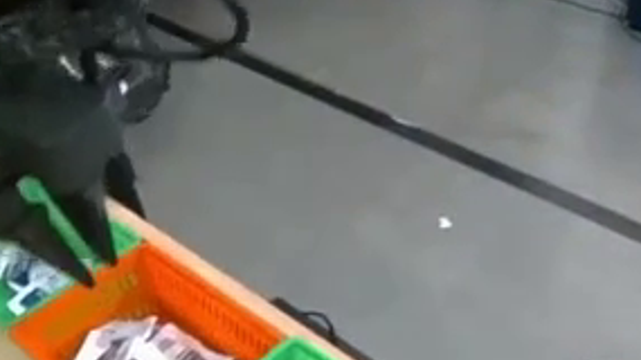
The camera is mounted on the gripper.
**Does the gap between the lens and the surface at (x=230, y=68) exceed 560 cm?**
No.

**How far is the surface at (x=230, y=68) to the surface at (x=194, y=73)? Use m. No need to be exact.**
0.13 m.

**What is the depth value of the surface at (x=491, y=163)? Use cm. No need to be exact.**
211 cm.

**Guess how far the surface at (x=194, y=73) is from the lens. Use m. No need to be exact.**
2.66 m.

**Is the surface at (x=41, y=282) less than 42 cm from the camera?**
No.

